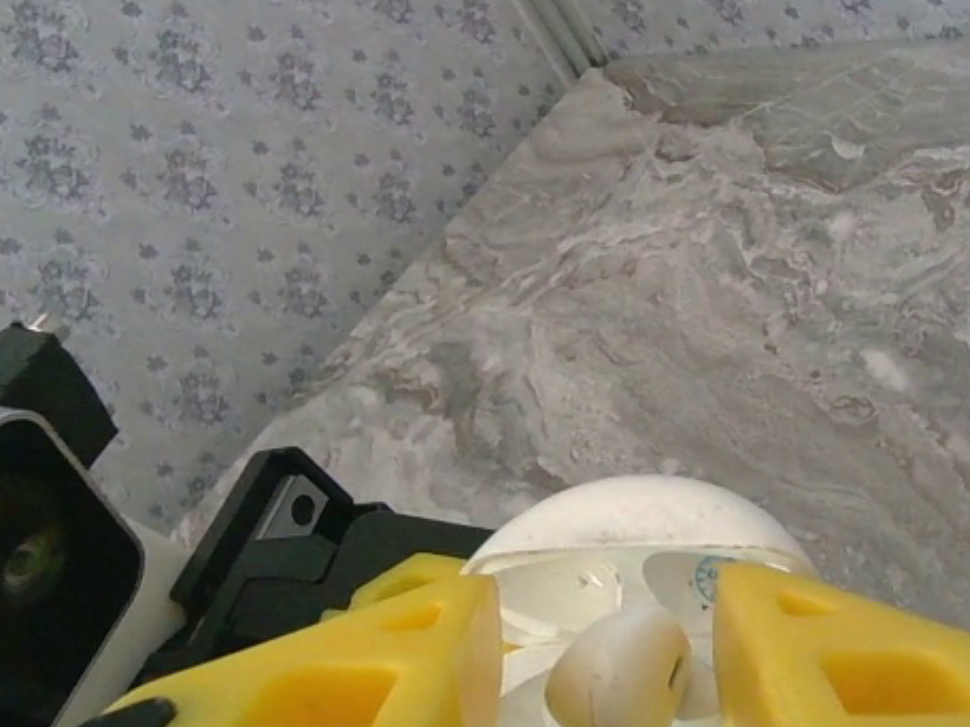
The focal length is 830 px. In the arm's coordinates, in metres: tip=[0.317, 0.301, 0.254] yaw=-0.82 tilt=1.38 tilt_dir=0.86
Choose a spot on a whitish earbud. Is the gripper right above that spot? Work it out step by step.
Whitish earbud: pixel (620, 679)
Where the gripper would land: (610, 610)
Gap right in the picture ≈ 0.002 m
Gap up in the picture ≈ -0.010 m
Picture right, in the arm's axes = (cos(yaw), sin(yaw)) = (cos(-0.82), sin(-0.82)) = (0.682, -0.731)
Picture up, in the arm's axes = (-sin(yaw), cos(yaw)) = (0.731, 0.682)
Move = gap right × picture right + gap up × picture up = 0.002 × (0.682, -0.731) + (-0.010) × (0.731, 0.682) = (-0.006, -0.008) m
Target = tip + move = (0.317, 0.301) + (-0.006, -0.008) = (0.311, 0.293) m
Length of the move = √((-0.006)² + (-0.008)²) = 0.010 m
Lined up (within 0.02 m)? 0.010 < 0.02, so yes
